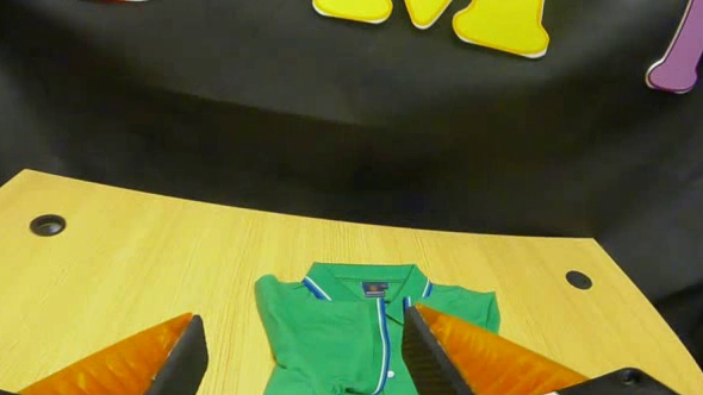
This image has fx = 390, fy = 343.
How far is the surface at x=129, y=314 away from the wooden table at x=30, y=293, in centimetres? 12.4
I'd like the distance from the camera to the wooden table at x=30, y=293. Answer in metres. 0.295
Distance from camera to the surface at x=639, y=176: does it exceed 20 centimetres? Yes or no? Yes
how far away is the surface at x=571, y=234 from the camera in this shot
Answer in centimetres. 68.6
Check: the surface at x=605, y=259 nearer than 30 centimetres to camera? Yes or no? No
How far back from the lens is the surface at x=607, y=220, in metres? 0.643
